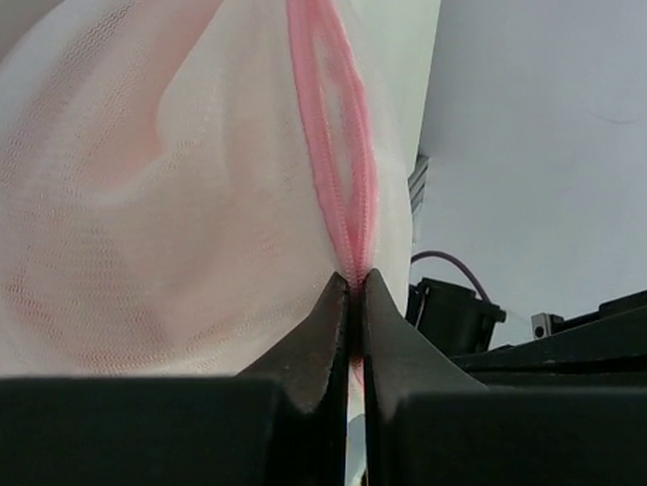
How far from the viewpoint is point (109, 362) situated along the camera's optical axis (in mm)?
166

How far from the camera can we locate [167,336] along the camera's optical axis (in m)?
0.16

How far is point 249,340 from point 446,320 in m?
0.40

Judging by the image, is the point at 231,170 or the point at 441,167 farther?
the point at 441,167

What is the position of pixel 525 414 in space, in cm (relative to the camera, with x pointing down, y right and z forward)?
(1.0, 1.2, 3.3)

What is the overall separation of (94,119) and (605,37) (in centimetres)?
65.5

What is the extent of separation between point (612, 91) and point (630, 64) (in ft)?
0.12

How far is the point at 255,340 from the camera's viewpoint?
0.16 meters

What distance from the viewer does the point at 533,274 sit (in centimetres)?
83.4

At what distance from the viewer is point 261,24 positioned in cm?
14.6

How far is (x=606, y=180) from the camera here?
716 millimetres

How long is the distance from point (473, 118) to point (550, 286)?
0.29m

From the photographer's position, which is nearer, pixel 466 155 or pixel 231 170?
pixel 231 170

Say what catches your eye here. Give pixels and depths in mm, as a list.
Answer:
- bra (111, 252): 160 mm

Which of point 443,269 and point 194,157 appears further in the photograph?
point 443,269

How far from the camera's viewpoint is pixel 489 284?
87.6 centimetres

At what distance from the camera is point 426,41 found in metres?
0.63

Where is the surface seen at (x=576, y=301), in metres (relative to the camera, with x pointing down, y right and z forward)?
(0.089, 0.385, 0.824)
